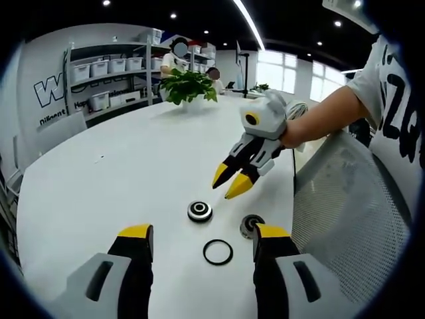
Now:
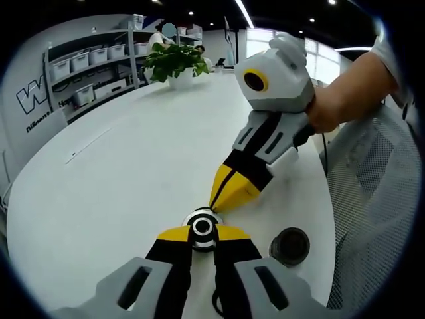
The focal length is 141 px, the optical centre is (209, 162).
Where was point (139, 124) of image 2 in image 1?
[159, 141]
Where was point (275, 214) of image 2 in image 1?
[247, 208]
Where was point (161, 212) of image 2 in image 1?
[176, 200]
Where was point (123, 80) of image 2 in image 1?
[138, 92]
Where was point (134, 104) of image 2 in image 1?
[152, 122]
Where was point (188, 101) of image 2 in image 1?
[198, 126]
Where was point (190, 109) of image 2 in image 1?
[199, 134]
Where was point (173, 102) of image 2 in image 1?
[186, 125]
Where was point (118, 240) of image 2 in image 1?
[146, 215]
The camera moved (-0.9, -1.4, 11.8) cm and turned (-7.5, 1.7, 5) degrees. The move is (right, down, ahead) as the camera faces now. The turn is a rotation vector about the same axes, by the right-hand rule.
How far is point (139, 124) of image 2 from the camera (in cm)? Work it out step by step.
Same point in image 1: (159, 141)
Lens distortion: too large to triangulate
Estimated depth: about 35.8 cm
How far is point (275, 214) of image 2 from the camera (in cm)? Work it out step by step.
Same point in image 1: (247, 208)
Lens distortion: too large to triangulate
Estimated depth: about 14.7 cm
